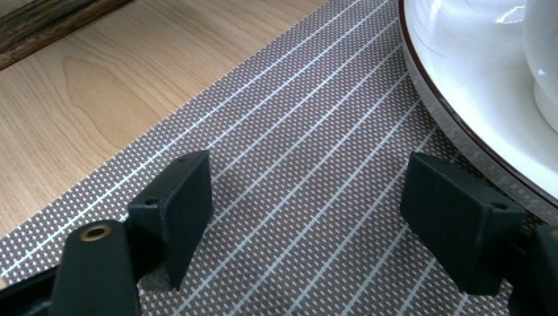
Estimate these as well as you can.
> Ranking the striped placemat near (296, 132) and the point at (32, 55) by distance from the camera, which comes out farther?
It's the point at (32, 55).
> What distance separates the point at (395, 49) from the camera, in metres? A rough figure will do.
Depth: 0.14m.
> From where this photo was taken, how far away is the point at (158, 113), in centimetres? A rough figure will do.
Its depth is about 13cm.
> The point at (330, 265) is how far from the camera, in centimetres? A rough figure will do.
Maybe 9cm.
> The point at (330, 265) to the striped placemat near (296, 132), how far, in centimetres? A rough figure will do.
About 5cm.
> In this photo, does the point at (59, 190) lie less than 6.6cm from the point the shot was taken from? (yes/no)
No.
